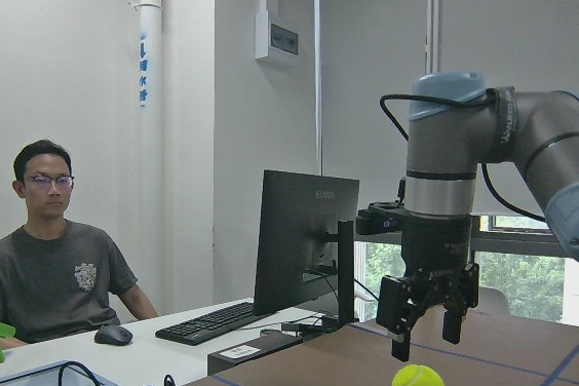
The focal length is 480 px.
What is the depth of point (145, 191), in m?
2.54
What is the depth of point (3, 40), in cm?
214.0
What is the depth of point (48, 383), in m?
0.91
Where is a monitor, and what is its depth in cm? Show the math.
Location: (308, 211)
Edges: (304, 302), (314, 174)
Size in the image = sqrt((314 - 304)^2 + (302 - 174)^2) = 128 px
Real size: about 31.7 cm
Depth = focal length * real size / size in the image = 480 * 31.7 / 128 = 118.9 cm
